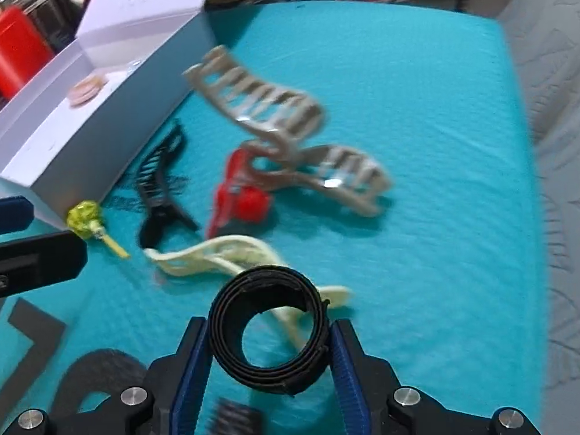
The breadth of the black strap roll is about 3.8 cm.
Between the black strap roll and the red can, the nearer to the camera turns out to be the black strap roll.
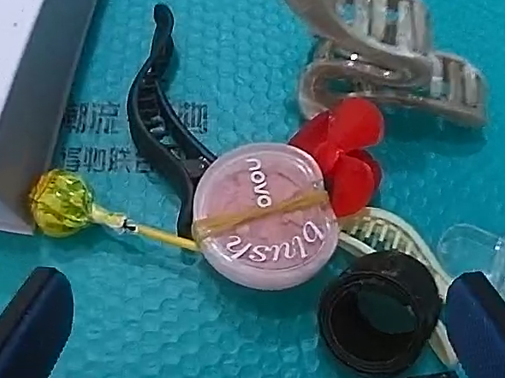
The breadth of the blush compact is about 5.0 cm.
